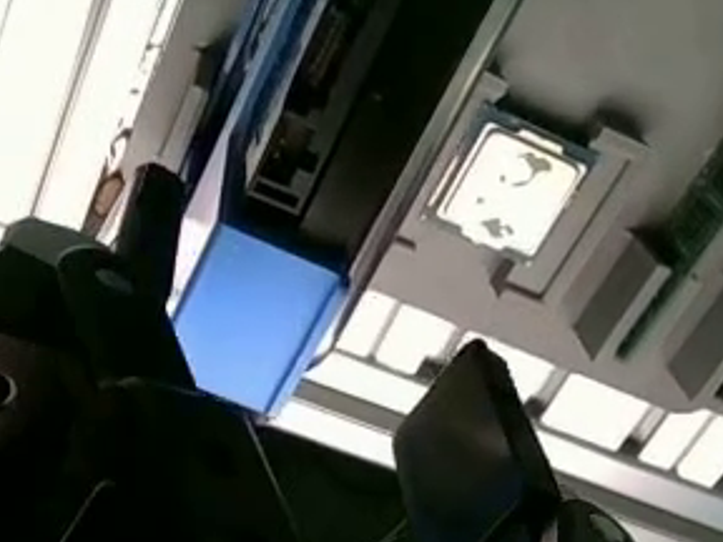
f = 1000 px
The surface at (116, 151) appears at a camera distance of 29.9 centimeters.
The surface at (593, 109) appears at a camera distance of 29.5 centimeters.
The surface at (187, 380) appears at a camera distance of 10.4 centimeters.
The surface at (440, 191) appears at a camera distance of 29.2 centimeters.
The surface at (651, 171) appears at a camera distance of 30.6 centimeters.
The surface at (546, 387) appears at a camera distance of 34.5 centimeters.
